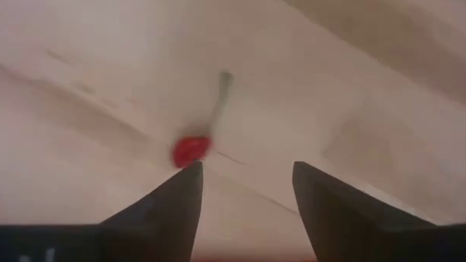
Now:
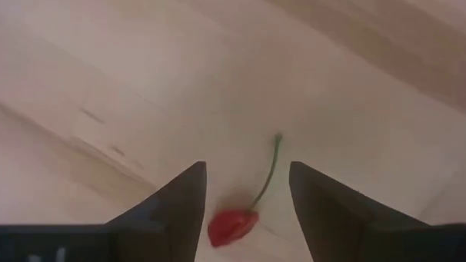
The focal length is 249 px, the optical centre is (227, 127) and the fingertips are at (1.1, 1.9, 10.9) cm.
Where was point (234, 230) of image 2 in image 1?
[191, 152]
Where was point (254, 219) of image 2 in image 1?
[207, 142]
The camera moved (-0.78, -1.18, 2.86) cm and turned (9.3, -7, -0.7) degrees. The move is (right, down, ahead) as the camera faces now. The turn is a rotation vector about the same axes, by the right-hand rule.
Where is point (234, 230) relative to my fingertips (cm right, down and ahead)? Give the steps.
Match in image 1: (191, 152)
Lens distortion: small
Without the rotation = (191, 152) rotated by (-9.3, 7, 0.7) degrees = (221, 193)
Disparity in y = 193 - 230 = -37 px
Pixels from centre = 193 - 127 = 66 px
Depth = (focal length · move down - pixels from centre · move ahead) / disparity = (249 · (-1.18) - 66 · 2.86) / (-37) = (-293.82 - 188.76) / (-37) = -482.58 / (-37) = 13.0 cm
Right of the camera = (x - centre x) · depth / focal length = (234 - 227) · 13.0 / 249 = 0.4 cm
Down from the camera = (y - centre y) · depth / focal length = (230 - 127) · 13.0 / 249 = 5.4 cm
From the fingertips = (right, down, depth) - fingertips = (0.4, 5.4, 13.0) - (1.1, 1.9, 10.9) = (-0.7, 3.5, 2.1) cm
Would closing now pinch that exact spot? no
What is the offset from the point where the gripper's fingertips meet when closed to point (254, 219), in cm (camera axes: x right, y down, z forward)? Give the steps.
Match in image 1: (207, 142)
Lens distortion: small
Without the rotation = (207, 142) rotated by (-9.3, 7, 0.7) degrees = (237, 183)
Disparity in y = 183 - 219 = -36 px
Pixels from centre = 183 - 127 = 56 px
Depth = (focal length · move down - pixels from centre · move ahead) / disparity = (249 · (-1.18) - 56 · 2.86) / (-36) = (-293.82 - 160.16) / (-36) = -453.98 / (-36) = 12.6 cm
Right of the camera = (x - centre x) · depth / focal length = (254 - 227) · 12.6 / 249 = 1.4 cm
Down from the camera = (y - centre y) · depth / focal length = (219 - 127) · 12.6 / 249 = 4.7 cm
From the fingertips = (right, down, depth) - fingertips = (1.4, 4.7, 12.6) - (1.1, 1.9, 10.9) = (0.3, 2.8, 1.7) cm
Would closing now pinch that exact spot? no
